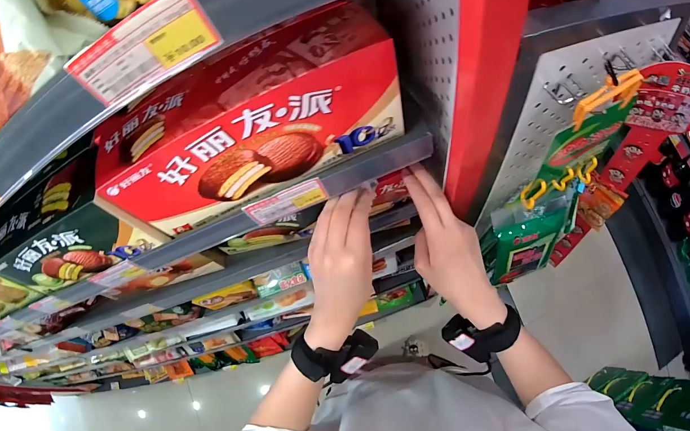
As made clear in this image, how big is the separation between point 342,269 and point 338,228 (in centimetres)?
3.8

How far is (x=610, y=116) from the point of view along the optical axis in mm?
207

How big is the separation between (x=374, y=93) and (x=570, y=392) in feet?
1.237

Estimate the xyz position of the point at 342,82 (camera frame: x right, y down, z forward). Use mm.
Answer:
(-1, -89, 222)

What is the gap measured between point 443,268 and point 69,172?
0.376 metres

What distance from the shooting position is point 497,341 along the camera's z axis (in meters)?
0.336

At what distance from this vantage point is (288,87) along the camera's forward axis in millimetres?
210

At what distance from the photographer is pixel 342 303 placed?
0.318m

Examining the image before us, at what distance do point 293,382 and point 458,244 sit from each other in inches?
8.94

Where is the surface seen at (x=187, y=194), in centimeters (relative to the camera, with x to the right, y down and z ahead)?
(-12.8, -1.7, 26.4)

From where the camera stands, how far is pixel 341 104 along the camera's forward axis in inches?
9.57

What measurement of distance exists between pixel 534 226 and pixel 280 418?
345 mm

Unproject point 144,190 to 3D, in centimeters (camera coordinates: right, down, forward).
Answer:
(-15.4, -1.8, 23.7)

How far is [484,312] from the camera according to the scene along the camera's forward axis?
344 millimetres

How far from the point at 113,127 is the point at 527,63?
0.304 meters

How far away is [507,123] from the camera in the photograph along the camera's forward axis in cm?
23.2

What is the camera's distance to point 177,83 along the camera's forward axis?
0.231 meters

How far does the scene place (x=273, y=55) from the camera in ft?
0.711
